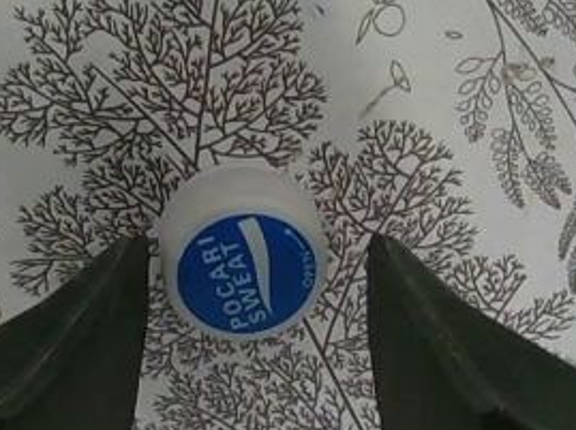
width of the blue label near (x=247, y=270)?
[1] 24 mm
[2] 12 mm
1
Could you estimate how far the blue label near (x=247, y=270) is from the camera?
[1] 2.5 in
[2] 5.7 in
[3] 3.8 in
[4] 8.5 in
2
